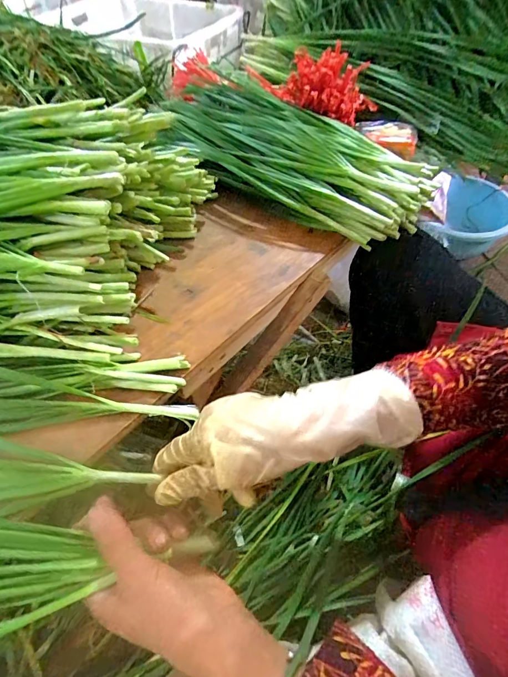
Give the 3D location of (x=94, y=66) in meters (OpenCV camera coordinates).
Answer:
(-0.364, -0.621, 0.853)

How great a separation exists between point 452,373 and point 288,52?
2.097 ft

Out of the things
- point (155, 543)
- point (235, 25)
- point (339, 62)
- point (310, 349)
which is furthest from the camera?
point (235, 25)

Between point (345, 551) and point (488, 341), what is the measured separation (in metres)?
0.309

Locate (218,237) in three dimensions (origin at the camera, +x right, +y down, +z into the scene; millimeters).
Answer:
(-42, -120, 443)

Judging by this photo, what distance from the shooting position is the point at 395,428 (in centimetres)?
26.2

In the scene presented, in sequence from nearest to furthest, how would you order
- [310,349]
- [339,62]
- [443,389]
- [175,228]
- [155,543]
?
[155,543] → [443,389] → [175,228] → [339,62] → [310,349]

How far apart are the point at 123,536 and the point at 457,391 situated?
0.253 metres

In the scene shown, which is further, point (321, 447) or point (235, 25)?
point (235, 25)

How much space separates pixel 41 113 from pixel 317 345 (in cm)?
65.6

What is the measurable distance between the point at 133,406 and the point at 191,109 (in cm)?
46.1

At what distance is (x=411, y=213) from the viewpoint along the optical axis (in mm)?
423

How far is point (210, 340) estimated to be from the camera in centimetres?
35.0

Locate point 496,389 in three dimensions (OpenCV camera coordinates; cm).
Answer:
(18.1, 3.8, 28.0)

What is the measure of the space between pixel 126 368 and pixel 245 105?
42.1cm

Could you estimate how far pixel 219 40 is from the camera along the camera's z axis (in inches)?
58.68

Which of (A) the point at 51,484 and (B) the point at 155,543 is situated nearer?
(B) the point at 155,543

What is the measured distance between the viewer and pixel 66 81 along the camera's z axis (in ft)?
2.636

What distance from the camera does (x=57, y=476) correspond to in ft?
0.903

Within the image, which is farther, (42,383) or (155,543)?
(42,383)

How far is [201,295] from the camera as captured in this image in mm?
387

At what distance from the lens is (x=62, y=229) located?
300 millimetres

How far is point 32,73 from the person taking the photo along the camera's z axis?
78.5cm
